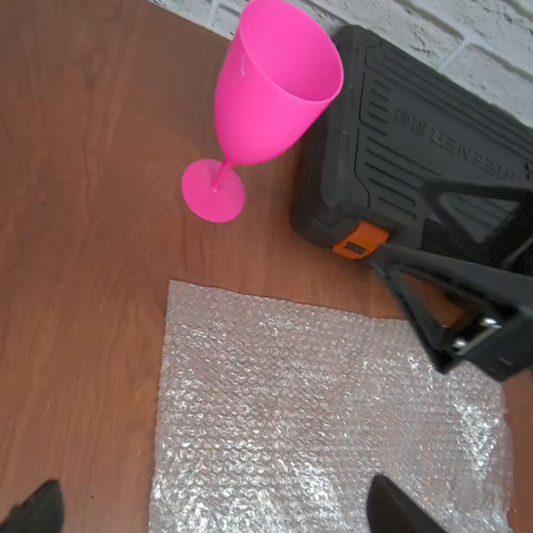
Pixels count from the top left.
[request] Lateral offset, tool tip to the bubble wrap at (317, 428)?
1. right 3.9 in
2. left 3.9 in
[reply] 1. right 3.9 in
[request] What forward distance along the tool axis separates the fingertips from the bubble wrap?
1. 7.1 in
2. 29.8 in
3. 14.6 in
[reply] 1. 7.1 in
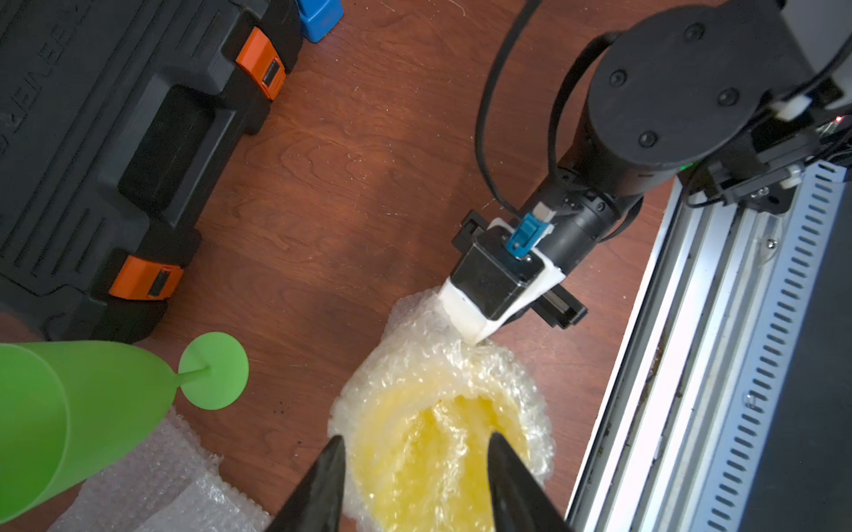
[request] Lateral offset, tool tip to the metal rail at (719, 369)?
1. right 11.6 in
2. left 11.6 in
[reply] 1. right 11.6 in
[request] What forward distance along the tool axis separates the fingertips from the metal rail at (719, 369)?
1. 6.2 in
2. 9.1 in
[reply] 1. 6.2 in
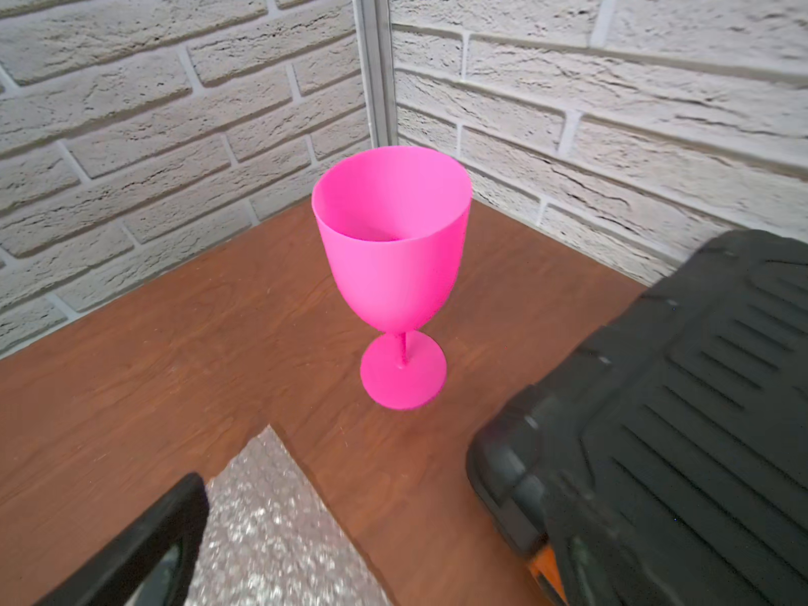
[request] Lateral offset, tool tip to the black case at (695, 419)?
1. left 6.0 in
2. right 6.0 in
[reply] 2. right 6.0 in
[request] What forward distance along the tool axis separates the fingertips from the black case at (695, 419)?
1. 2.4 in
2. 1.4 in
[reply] 1. 2.4 in
